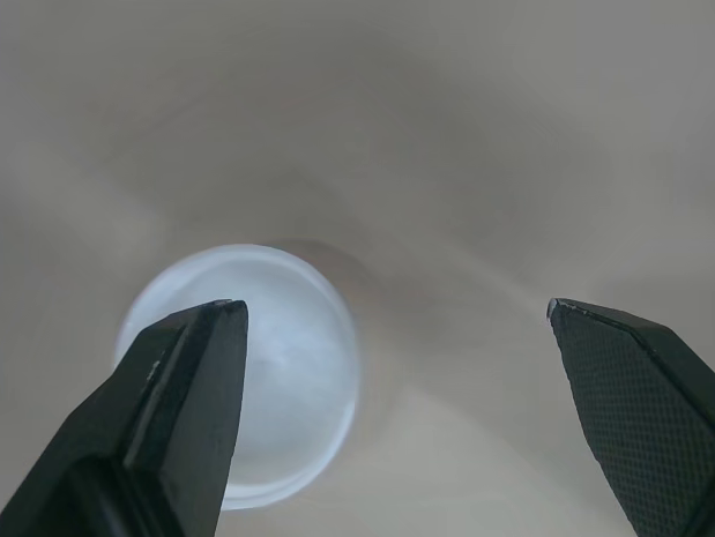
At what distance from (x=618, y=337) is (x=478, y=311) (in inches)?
1.81

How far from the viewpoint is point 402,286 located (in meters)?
0.13

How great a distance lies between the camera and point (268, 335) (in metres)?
0.12

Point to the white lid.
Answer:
[258, 364]

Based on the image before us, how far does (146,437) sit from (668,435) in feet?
0.24

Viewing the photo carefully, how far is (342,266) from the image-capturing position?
0.413ft

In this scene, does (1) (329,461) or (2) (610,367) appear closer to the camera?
(2) (610,367)

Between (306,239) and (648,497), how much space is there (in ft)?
0.31

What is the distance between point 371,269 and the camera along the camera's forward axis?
12.6 centimetres

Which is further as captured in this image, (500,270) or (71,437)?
(500,270)

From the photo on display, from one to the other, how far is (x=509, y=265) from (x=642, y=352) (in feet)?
0.17

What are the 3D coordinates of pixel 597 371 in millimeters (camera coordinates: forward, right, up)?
(82, 44, -19)

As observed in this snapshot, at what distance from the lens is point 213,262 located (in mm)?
125

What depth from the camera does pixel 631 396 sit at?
74mm

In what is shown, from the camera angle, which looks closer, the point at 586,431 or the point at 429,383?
the point at 586,431

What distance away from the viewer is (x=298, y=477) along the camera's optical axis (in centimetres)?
11.2

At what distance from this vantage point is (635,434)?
7.2 centimetres

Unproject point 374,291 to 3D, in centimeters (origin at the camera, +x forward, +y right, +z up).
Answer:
(12.4, 0.5, -0.6)
